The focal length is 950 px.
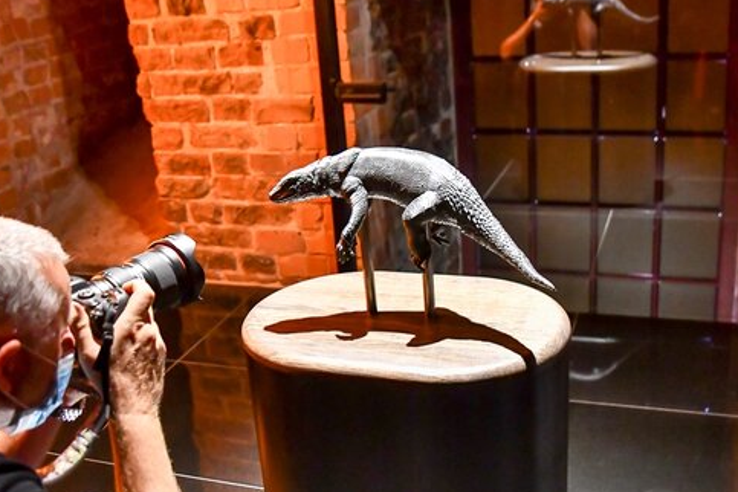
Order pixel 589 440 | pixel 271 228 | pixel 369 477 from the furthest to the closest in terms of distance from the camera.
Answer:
pixel 271 228
pixel 589 440
pixel 369 477

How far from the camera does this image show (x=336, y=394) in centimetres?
163

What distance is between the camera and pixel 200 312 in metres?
3.51

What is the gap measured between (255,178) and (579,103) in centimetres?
127

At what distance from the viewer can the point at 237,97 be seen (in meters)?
3.41

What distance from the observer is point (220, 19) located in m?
3.33

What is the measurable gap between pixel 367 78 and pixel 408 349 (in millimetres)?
1889

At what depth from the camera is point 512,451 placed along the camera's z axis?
1614 mm

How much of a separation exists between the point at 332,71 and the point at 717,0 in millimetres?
1393

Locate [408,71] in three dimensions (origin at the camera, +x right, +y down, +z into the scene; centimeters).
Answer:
(15, -67, 367)

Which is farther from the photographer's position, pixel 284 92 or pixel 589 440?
pixel 284 92

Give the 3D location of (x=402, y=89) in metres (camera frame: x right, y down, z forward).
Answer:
(0.13, -0.60, 3.67)

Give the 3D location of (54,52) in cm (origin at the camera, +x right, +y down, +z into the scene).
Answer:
(-143, -88, 425)

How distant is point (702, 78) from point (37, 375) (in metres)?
2.97

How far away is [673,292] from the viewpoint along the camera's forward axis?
388 cm

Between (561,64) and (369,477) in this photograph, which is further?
(561,64)

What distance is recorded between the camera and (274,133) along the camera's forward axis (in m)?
3.40

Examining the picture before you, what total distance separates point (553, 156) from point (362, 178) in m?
2.20

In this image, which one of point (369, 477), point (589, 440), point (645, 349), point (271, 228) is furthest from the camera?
point (271, 228)

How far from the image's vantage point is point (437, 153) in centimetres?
390

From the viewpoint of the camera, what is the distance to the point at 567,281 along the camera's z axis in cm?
404

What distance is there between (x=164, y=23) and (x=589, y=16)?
60.8 inches

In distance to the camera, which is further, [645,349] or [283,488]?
[645,349]
